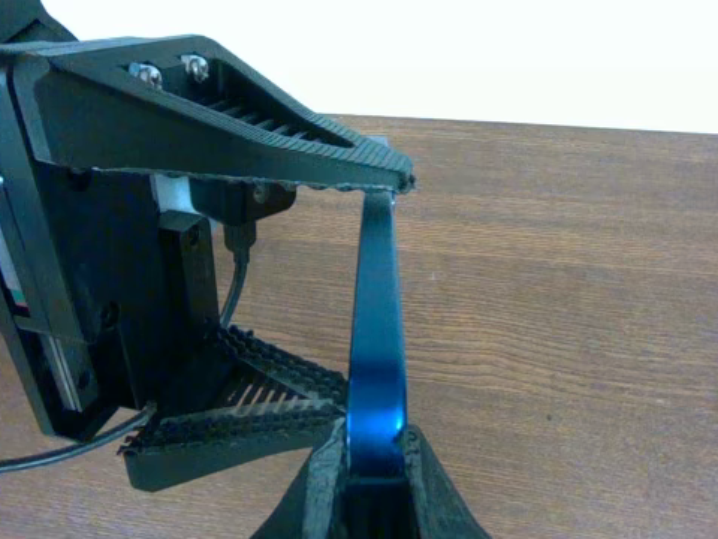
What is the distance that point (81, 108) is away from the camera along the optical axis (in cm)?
9.8

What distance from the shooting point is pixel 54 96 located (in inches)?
3.79

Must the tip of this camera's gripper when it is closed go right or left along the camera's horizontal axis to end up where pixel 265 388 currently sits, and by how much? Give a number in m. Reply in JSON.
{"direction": "left", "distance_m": 0.036}

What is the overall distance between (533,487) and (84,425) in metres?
0.27

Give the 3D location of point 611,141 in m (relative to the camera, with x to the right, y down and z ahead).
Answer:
(0.229, -0.116, 0.429)

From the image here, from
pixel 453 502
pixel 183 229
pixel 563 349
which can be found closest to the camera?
pixel 453 502

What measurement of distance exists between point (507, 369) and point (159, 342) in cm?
25.8

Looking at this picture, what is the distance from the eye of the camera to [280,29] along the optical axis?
41.2 centimetres

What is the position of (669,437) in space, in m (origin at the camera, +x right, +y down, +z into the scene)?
(0.205, 0.111, 0.310)

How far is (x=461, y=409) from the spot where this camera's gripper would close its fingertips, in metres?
0.26

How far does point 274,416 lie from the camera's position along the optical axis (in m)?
0.16

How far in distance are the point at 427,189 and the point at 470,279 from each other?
9.5 cm

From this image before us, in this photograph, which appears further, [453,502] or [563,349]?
[563,349]

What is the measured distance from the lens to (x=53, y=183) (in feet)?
0.36

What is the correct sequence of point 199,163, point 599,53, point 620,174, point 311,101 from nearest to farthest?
point 199,163, point 599,53, point 620,174, point 311,101

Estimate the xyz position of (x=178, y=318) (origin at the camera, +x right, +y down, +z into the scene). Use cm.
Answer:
(-6.1, 1.7, 16.8)

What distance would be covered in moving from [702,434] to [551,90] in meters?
0.29

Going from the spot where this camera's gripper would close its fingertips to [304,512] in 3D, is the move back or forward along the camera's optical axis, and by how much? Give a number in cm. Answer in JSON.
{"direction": "back", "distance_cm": 3.4}

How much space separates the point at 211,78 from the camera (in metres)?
0.14

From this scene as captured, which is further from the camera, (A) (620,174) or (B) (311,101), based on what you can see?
(B) (311,101)

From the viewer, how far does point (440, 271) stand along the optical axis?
0.39 m

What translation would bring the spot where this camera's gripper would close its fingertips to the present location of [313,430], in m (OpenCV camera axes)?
(-0.018, 0.016, 0.058)

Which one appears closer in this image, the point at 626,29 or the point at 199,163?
the point at 199,163

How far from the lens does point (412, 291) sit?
1.261 ft

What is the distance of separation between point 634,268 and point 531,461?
0.564 ft

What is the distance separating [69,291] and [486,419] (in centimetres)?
28.2

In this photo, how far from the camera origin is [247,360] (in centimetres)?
17.9
